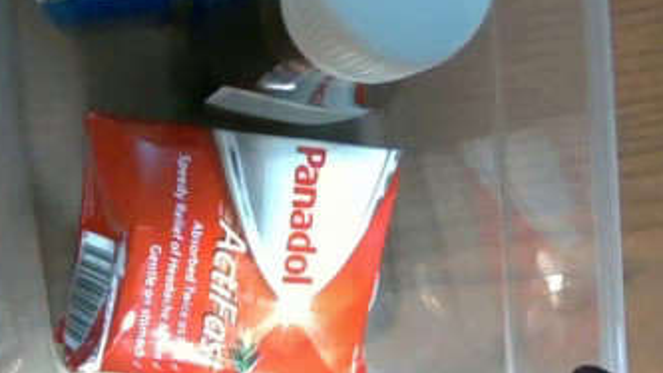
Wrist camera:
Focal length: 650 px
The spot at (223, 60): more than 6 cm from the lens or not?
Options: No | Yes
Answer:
Yes
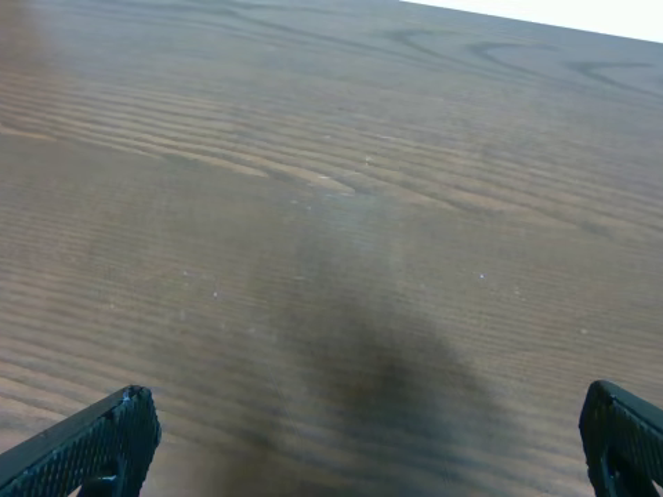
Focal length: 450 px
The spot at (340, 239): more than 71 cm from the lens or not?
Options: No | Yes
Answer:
No
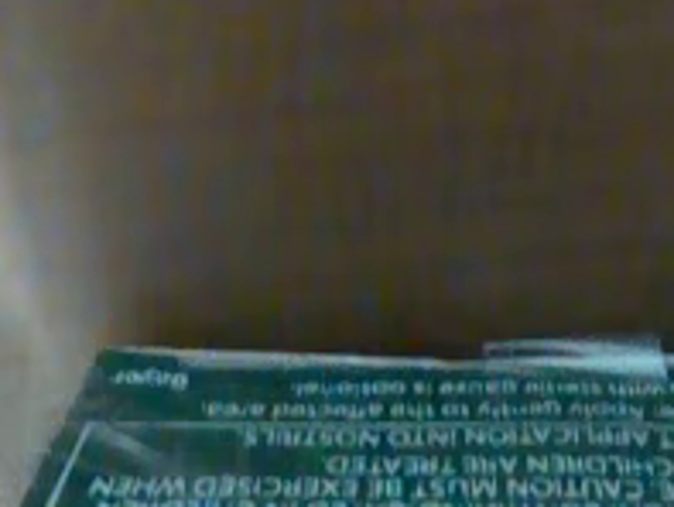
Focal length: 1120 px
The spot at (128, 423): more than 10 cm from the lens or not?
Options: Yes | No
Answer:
No
